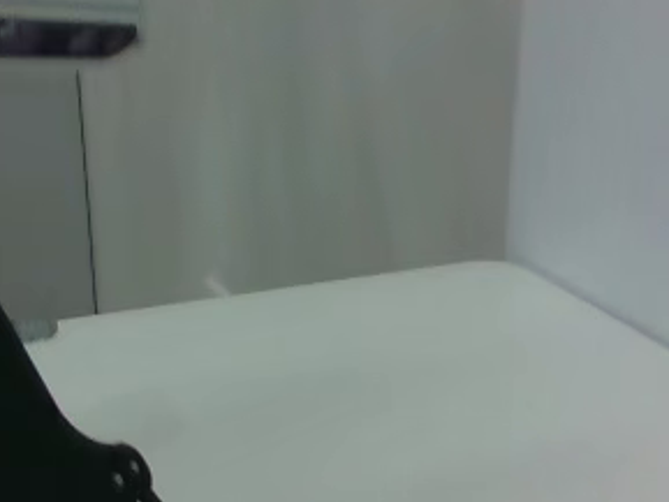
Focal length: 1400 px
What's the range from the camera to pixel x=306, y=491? ~24.0 inches
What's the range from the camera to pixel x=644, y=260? ~30.7 inches
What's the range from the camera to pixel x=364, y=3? ~50.2 inches
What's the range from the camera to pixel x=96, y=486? ~15.5 inches
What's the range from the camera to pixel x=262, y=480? ~24.3 inches
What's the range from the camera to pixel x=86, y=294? ~82.7 inches
